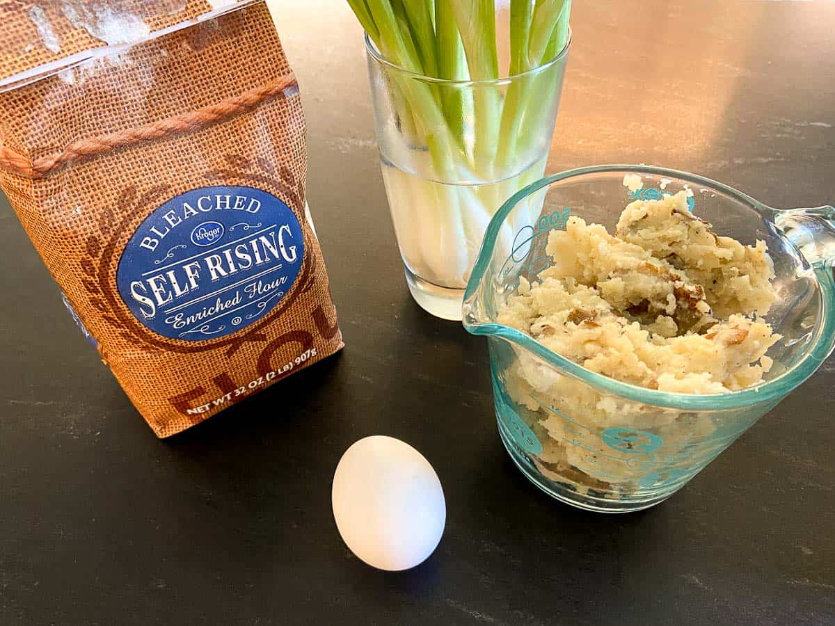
Query: Would a 5 cm slot accommodate the blue oval label at (209, 263) widthwise? Write 1 for yes and 0 for no.
Result: 0
Query: Planning a pinch grasp on the white egg at (388, 502): how wide is it (centimeters)?
Result: 4.3 cm
Query: What's the minimum gripper opening that fits around the mashed potato at (635, 337) (centimeters)?
Result: 11.4 cm
Query: How far should the jaws open to grab the clear glass tumbler at (456, 163) (centimeters)?
Result: 7.5 cm
Query: Find the depth of the white egg at (388, 502). (in centimeters)
Result: 37.8 cm
Query: How far off is the blue oval label at (209, 263) from the mashed potato at (635, 337) (centimeters)?
Result: 17.4 cm
Query: Of the clear glass tumbler at (456, 163) and the mashed potato at (635, 337), which one is farther from the camera?
Result: the clear glass tumbler
